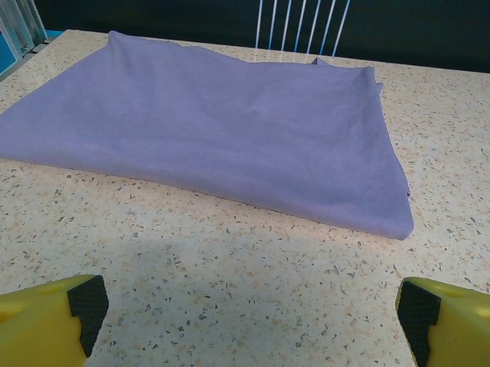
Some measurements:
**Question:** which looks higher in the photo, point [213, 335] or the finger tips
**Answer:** The finger tips

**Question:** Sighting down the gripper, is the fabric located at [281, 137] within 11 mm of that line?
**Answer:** Nope

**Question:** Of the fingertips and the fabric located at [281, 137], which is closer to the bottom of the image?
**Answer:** The fingertips

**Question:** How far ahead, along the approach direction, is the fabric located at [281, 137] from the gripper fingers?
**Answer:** Roughly 171 mm

